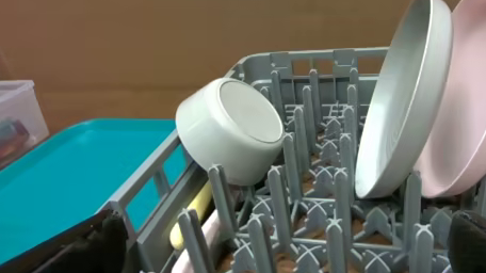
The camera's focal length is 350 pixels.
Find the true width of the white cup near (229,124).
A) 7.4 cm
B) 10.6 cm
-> B
